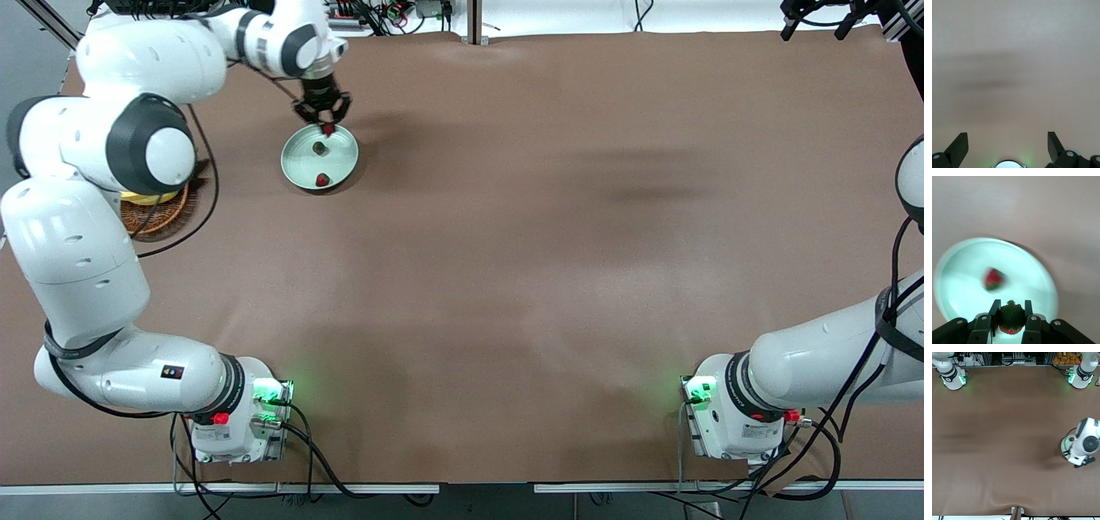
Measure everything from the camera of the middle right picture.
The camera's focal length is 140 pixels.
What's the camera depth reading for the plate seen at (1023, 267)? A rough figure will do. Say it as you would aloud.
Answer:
twenty-one centimetres
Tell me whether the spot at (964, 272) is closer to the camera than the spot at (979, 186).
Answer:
no
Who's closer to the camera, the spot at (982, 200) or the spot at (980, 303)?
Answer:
the spot at (982, 200)
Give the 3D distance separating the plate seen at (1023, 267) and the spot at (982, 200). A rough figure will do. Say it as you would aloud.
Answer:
twelve centimetres
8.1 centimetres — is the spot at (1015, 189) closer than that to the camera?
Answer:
no
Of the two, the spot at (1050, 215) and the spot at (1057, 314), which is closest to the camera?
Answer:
the spot at (1050, 215)
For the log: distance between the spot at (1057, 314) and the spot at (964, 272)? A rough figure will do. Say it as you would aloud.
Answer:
eighteen centimetres
